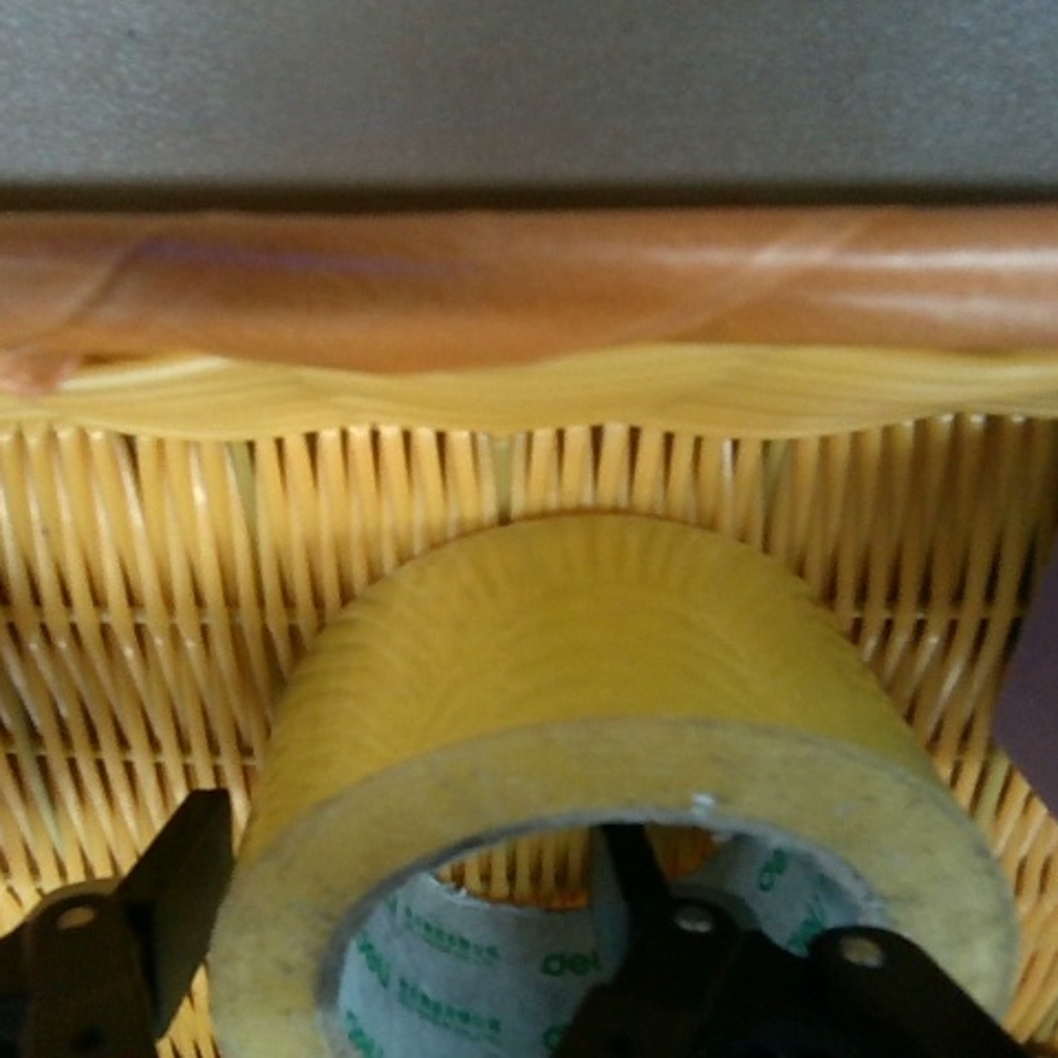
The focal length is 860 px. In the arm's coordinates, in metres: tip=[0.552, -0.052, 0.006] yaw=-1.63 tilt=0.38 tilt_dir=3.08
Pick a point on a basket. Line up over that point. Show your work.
Basket: at (124, 549)
Spot straight below the gripper: (407, 861)
Offset right in the image ≈ -0.044 m
Offset up in the image ≈ 0.066 m
Image right, in the arm's axes = (cos(yaw), sin(yaw)) = (cos(-1.63), sin(-1.63)) = (-0.059, -0.998)
Image up, in the arm's axes = (-sin(yaw), cos(yaw)) = (0.998, -0.059)
Move = offset right × image right + offset up × image up = -0.044 × (-0.059, -0.998) + 0.066 × (0.998, -0.059) = (0.068, 0.040) m
Target = tip + move = (0.552, -0.052) + (0.068, 0.040) = (0.620, -0.012) m
Distance to move = √(0.068² + 0.040²) = 0.079 m
Already lined up (within 0.02 m)? 0.079 ≥ 0.02, so no
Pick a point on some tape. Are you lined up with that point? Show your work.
Tape: at (578, 671)
Spot straight below the gripper: (407, 861)
Offset right in the image ≈ 0.026 m
Offset up in the image ≈ 0.067 m
Image right, in the arm's axes = (cos(yaw), sin(yaw)) = (cos(-1.63), sin(-1.63)) = (-0.059, -0.998)
Image up, in the arm's axes = (-sin(yaw), cos(yaw)) = (0.998, -0.059)
Move = offset right × image right + offset up × image up = 0.026 × (-0.059, -0.998) + 0.067 × (0.998, -0.059) = (0.065, -0.030) m
Target = tip + move = (0.552, -0.052) + (0.065, -0.030) = (0.617, -0.082) m
Distance to move = √(0.065² + (-0.030)²) = 0.072 m
Lined up (within 0.02 m)? 0.072 ≥ 0.02, so no
